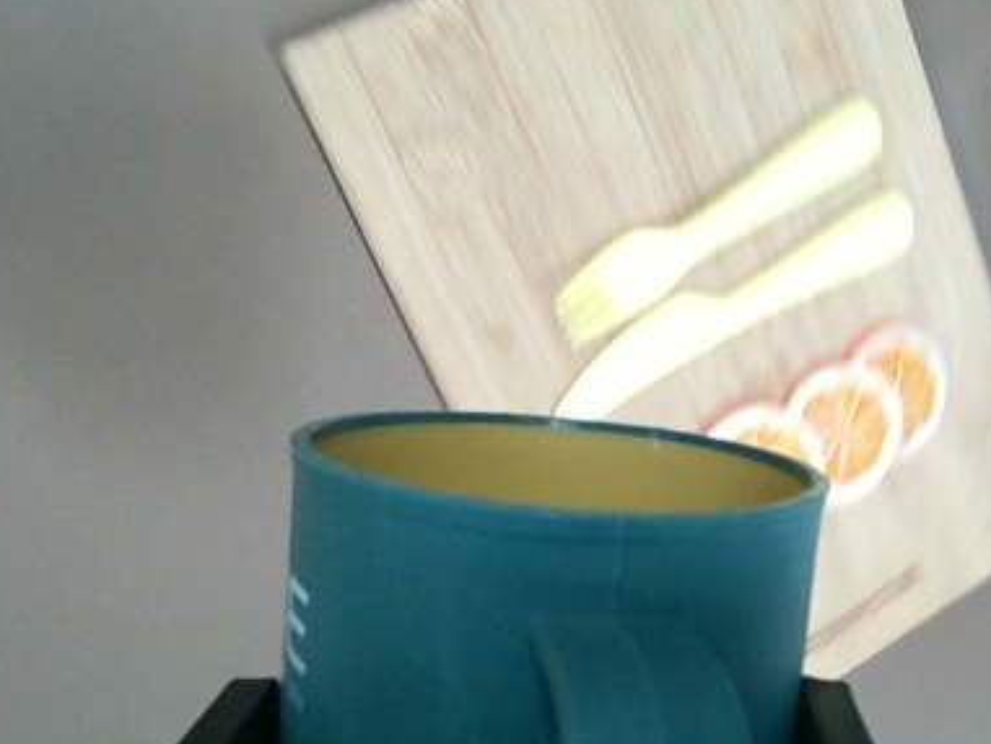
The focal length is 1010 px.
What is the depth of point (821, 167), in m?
0.401
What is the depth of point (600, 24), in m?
0.367
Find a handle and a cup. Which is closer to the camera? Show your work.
Handle: at (836, 146), depth ≈ 40.1 cm
Cup: at (548, 618), depth ≈ 11.2 cm
Comparison: 11.2 < 40.1
Closer to the camera: cup
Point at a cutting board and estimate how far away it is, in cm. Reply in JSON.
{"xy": [553, 102], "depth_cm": 36.4}
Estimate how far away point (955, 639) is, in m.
0.486
